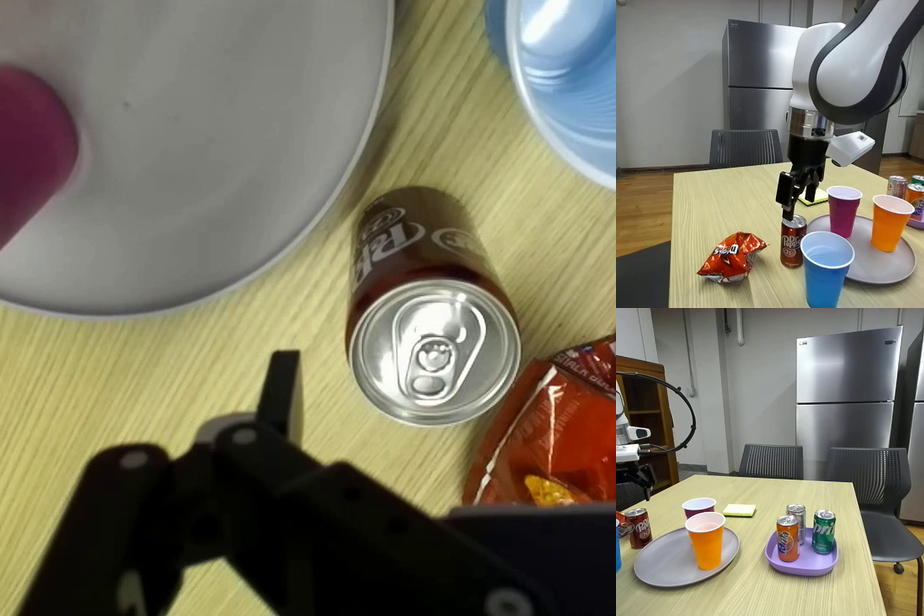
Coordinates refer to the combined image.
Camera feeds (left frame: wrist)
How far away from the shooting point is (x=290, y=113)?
268 mm

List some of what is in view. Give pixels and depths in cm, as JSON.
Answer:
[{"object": "red chip bag", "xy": [587, 428], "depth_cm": 26.5}, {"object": "dark red Dr Pepper can", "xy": [433, 354], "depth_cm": 19.6}]

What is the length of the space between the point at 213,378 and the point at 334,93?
0.512ft

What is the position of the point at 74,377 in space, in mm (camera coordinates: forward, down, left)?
(338, 36, 121)

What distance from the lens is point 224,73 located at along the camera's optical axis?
0.27m

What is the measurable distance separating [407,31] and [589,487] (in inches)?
8.28

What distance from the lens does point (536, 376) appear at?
28.0cm

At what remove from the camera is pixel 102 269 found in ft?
1.00

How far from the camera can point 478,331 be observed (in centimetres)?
19.4

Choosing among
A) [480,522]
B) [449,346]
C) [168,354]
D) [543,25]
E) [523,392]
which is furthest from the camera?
[168,354]

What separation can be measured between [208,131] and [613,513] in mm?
229

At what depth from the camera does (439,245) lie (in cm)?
20.7

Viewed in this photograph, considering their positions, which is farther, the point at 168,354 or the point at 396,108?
the point at 168,354

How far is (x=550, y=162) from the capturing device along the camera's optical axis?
0.27m

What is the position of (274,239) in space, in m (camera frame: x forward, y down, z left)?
(0.291, -0.032, 0.015)

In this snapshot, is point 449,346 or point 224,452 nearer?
point 224,452

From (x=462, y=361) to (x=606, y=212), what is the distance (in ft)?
0.43

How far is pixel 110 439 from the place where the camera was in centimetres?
35.3
